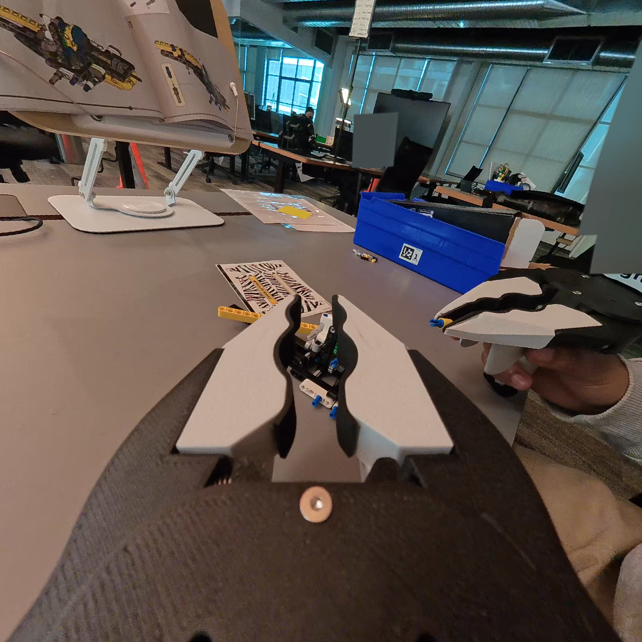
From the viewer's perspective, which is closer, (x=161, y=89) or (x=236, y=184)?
(x=161, y=89)

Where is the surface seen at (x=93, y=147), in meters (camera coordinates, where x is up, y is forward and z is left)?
(0.226, 0.350, 0.296)

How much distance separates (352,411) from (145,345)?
22.2cm

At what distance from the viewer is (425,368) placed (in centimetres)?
8.6

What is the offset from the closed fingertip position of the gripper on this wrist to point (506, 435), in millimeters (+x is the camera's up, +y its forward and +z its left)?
(-115, 83, -163)

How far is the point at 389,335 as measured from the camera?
0.332 feet

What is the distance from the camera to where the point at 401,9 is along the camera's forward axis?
436.2 cm

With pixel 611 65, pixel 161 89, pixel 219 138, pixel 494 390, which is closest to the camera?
pixel 494 390

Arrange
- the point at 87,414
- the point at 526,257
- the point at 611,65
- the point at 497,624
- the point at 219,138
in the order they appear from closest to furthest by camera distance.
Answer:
the point at 497,624
the point at 87,414
the point at 219,138
the point at 526,257
the point at 611,65

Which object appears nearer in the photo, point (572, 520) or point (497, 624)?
point (497, 624)

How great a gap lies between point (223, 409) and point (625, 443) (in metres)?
0.338

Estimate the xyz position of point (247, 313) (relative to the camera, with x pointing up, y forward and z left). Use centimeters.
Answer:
(0.8, 25.9, 7.0)

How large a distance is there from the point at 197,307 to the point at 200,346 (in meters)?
0.063

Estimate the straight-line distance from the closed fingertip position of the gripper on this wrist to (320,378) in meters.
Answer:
0.113

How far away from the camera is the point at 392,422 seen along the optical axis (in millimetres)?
69

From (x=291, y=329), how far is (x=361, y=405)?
4.2cm

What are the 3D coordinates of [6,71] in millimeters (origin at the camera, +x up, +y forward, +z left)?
(225, 243, 284)

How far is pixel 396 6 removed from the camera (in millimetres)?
4367

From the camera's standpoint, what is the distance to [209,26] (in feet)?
1.325

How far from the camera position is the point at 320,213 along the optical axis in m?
0.750

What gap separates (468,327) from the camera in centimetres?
17.6

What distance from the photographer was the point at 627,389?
21.4 centimetres

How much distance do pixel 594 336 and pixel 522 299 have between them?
0.159 ft

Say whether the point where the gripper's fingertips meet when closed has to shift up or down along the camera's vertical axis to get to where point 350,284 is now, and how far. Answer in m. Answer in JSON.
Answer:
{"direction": "up", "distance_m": 0.043}

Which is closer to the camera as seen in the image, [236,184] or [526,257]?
[526,257]

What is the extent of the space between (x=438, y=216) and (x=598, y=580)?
0.498 m

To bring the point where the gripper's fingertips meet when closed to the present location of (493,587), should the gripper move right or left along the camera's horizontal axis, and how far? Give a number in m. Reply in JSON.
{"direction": "right", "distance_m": 0.026}
